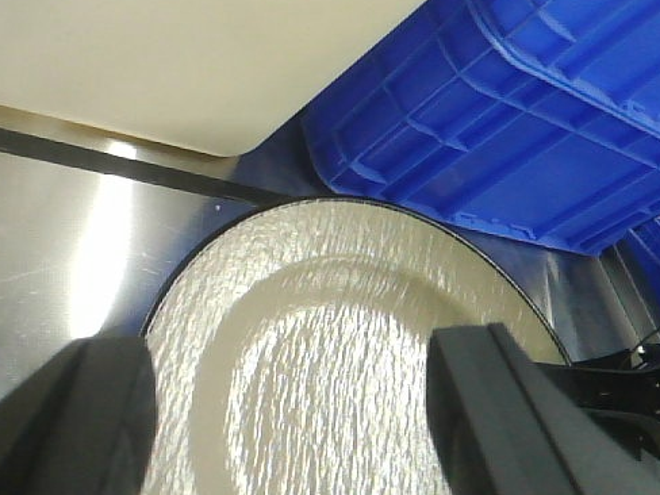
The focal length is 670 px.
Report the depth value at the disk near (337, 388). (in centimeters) Approximately 32.6 centimeters
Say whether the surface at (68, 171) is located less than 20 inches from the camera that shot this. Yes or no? Yes
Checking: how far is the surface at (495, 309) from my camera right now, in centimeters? Approximately 37.0 centimeters
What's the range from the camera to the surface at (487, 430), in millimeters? Approximately 87 millimeters
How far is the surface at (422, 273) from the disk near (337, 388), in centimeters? Approximately 8.0 centimeters
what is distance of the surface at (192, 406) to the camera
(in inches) Approximately 10.8 inches
